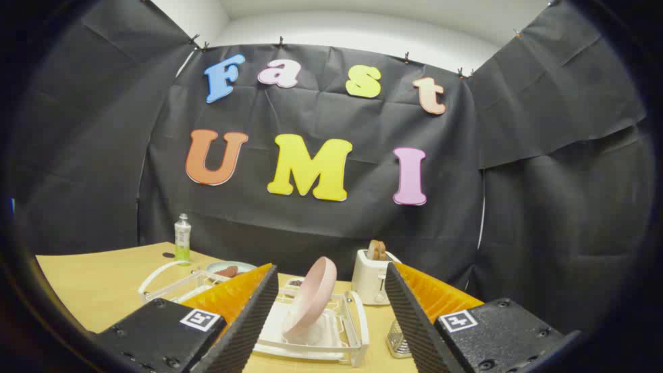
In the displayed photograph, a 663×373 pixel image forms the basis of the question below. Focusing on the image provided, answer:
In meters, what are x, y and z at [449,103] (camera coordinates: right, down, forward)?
(0.662, -0.536, 1.009)

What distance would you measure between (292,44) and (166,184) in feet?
3.70

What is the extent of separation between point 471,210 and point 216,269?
1134mm

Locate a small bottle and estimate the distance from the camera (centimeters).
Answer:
(183, 238), 59.2 centimeters

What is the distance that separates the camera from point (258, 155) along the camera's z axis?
91.6 centimetres

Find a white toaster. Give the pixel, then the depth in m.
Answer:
(372, 276), 0.553 m

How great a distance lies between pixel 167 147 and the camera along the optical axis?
86.1 centimetres

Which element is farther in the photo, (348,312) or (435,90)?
(435,90)

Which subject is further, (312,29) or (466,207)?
(312,29)

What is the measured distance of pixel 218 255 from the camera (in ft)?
2.75

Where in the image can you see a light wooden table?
(100, 284)

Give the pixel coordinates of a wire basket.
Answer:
[399, 340]

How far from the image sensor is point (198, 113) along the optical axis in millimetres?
908

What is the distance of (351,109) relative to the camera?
38.72 inches

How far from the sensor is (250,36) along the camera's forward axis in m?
1.04

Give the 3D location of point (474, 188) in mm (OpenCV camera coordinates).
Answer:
(706, 13, 905)

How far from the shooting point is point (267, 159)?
918 millimetres

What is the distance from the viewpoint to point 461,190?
0.92m

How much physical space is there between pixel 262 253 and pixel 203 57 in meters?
1.38

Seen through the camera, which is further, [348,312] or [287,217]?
[287,217]

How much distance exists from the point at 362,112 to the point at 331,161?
12.76 inches

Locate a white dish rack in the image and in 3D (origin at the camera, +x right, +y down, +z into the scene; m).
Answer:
(329,338), at (-0.006, 0.355, 0.337)
